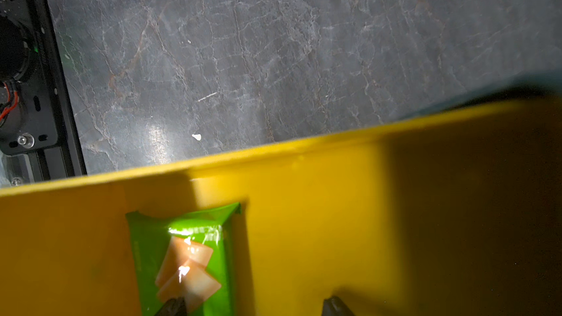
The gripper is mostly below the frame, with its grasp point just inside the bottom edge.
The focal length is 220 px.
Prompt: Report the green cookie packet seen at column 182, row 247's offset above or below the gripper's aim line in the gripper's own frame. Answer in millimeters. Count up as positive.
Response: +22

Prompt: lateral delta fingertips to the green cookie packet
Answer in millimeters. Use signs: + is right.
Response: -32

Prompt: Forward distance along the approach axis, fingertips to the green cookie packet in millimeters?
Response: 10

